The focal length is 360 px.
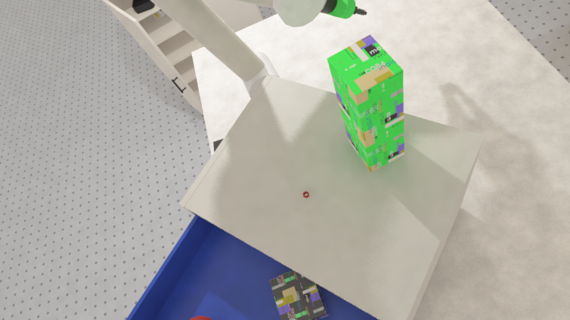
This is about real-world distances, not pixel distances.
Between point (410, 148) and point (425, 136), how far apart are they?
0.033 meters

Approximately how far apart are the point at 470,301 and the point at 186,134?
188.7cm

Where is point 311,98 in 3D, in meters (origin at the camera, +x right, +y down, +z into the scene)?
(0.051, -0.120, 0.701)

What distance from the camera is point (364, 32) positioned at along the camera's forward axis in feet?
3.809

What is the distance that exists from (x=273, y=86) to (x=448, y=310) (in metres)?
0.579

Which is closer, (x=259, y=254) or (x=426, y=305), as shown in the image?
(x=259, y=254)

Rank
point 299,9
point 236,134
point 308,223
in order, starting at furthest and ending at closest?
point 236,134
point 299,9
point 308,223

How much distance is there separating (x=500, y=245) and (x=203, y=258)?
2.030 feet

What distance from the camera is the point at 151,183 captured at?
7.132 ft

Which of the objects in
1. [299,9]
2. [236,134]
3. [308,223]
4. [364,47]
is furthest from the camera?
[236,134]

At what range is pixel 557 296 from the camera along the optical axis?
0.698 meters

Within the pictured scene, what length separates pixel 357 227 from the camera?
21.90 inches

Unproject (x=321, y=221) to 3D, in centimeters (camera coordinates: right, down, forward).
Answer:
(5.8, 9.8, 57.8)

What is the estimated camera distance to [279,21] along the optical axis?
130.1 cm

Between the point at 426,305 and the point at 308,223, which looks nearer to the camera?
the point at 308,223

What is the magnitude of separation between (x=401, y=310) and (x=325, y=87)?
29.39 inches

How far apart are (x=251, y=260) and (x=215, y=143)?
52.1 cm

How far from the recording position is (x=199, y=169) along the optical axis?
212.1cm

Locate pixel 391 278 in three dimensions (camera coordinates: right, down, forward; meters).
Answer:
(0.149, 0.166, 0.509)

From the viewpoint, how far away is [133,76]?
270.8cm

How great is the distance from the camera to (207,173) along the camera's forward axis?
687 mm

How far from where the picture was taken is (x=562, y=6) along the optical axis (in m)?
1.942
